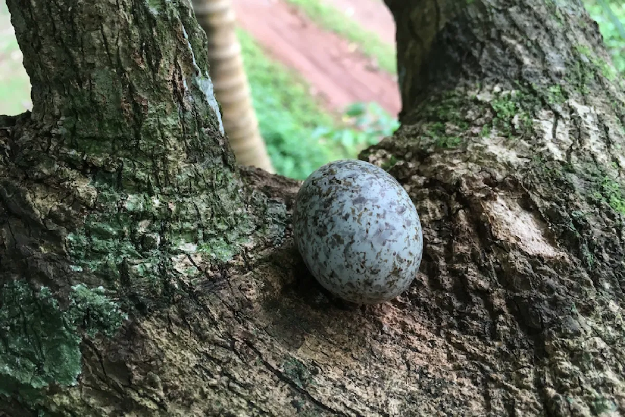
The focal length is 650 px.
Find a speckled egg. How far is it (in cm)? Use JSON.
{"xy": [358, 232], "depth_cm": 12.1}
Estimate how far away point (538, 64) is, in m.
0.16
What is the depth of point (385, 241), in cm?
12.1
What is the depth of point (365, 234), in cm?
12.1
